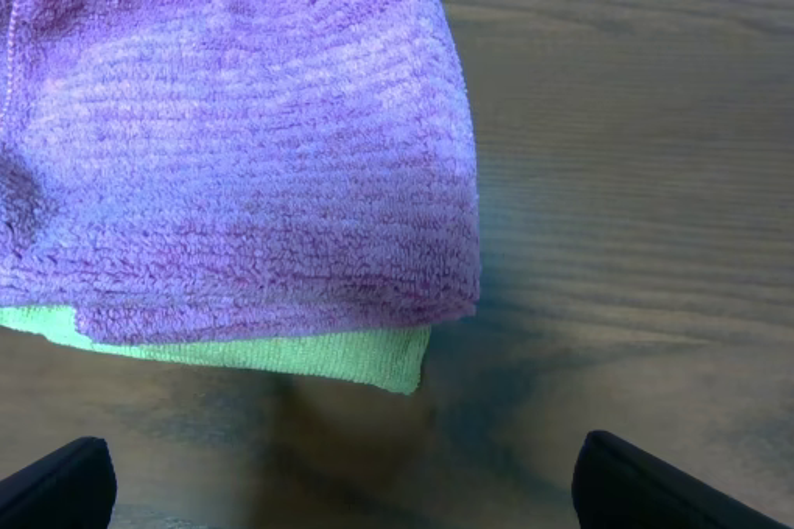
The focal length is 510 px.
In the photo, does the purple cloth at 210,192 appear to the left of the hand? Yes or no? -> Yes.
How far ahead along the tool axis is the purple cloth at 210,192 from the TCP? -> 73 millimeters.
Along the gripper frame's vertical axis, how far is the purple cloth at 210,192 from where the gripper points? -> Up by 31 millimeters.
